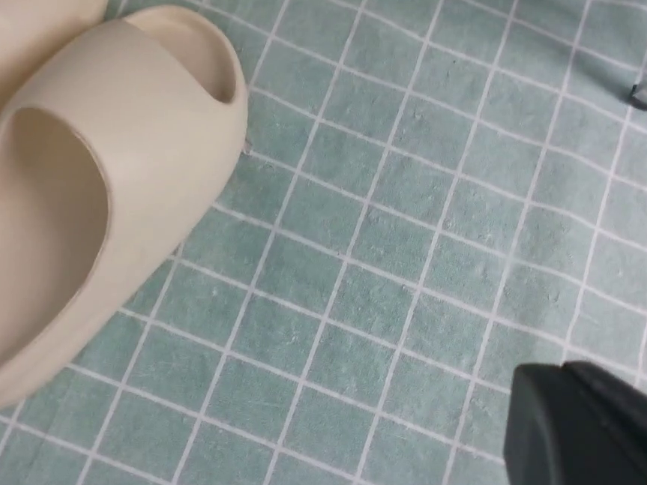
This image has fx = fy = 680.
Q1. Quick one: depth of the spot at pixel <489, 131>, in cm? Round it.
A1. About 47cm.

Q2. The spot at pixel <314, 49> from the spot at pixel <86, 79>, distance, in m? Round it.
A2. About 0.17m.

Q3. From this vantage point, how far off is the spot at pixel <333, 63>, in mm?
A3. About 464mm.

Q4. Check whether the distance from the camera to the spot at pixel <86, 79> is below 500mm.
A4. Yep.

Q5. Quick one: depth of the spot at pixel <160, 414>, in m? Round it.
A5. About 0.39m.

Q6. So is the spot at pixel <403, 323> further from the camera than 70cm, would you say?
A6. Nope.

